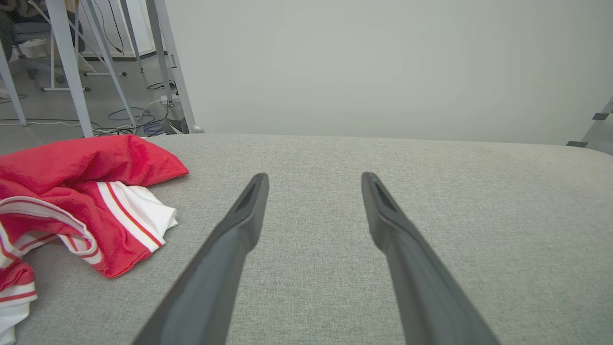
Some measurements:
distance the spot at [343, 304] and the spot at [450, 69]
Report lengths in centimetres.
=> From the spot at [343, 304] to the spot at [450, 69] it is 61.6 centimetres.
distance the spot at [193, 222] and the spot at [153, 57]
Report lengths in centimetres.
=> From the spot at [193, 222] to the spot at [153, 57] it is 314.8 centimetres.
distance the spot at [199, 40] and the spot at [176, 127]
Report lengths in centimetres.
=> From the spot at [199, 40] to the spot at [176, 127] it is 40.1 centimetres.
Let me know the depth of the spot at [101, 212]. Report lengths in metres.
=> Relative to the camera, the spot at [101, 212] sits at a depth of 0.237 metres.
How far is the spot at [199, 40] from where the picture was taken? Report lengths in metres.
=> From the viewpoint of this photo, the spot at [199, 40] is 0.594 metres away.
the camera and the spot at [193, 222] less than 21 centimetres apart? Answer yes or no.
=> No
